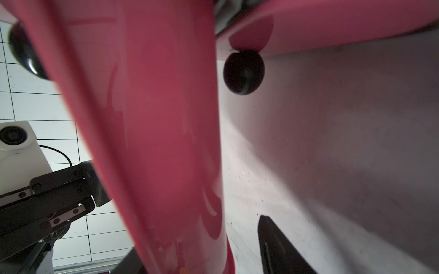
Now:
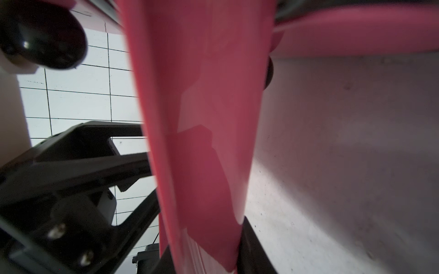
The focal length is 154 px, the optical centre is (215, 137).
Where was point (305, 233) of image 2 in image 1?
[303, 213]
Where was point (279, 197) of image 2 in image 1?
[278, 180]
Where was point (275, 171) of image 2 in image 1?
[274, 153]
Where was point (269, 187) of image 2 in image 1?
[269, 172]
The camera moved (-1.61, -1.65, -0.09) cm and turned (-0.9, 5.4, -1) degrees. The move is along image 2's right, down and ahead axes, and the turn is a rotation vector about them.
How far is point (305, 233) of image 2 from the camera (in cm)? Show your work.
Same point in image 1: (303, 213)
Lens distortion: small, but non-square pixels can throw off triangulation
Depth ≈ 10.8 cm
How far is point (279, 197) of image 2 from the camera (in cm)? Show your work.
Same point in image 1: (278, 180)
Lens distortion: small
Without the rotation = (278, 180) rotated by (0.9, -5.4, 1) degrees = (261, 177)
Parallax in y = 177 - 197 = -20 px
Pixels from centre = 177 - 137 = 40 px
Depth = (focal length × move down - pixels from centre × move ahead) / parallax = (154 × (-1.65) - 40 × (-0.09)) / (-20) = (-254.1 - (-3.6)) / (-20) = -250.5 / (-20) = 12.5 cm
